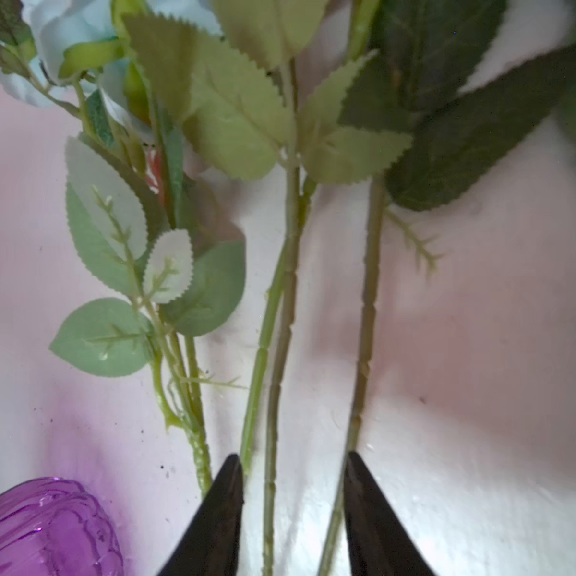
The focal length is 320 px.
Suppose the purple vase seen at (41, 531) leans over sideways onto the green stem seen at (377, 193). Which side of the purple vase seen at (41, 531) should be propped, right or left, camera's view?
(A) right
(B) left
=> (A)
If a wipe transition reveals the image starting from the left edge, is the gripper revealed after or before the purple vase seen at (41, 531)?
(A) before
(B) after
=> (B)
